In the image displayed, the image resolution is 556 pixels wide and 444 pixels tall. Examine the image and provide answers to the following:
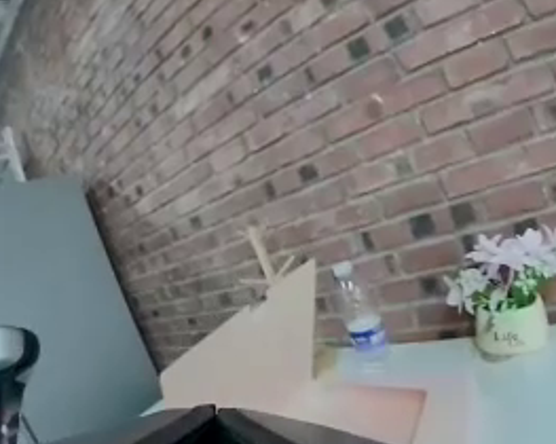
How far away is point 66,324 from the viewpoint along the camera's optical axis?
82.6 centimetres

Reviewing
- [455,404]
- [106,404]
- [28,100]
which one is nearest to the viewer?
[455,404]

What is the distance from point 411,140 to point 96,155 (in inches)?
40.41

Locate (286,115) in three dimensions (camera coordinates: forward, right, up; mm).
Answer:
(683, 22, 231)

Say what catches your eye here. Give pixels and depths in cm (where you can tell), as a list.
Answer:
- flat sheet [373, 409]: 48.1 cm
- raised cover [269, 333]

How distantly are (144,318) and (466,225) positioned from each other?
108.5 centimetres

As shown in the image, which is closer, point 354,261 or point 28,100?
point 354,261

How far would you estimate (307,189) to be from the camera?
0.70 metres

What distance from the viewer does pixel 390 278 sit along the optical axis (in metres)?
0.65

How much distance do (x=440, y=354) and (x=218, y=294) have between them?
1.941 feet

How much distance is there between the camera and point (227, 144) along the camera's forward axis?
0.77 meters

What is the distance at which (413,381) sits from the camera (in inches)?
20.31

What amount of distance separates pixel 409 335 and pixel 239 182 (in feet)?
1.71

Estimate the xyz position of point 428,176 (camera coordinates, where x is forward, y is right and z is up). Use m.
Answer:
(0.581, 0.279, 0.085)

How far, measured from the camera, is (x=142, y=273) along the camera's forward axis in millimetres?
1056

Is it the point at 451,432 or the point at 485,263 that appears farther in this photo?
the point at 485,263

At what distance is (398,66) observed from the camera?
559 mm

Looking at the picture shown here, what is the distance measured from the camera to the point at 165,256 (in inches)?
38.28
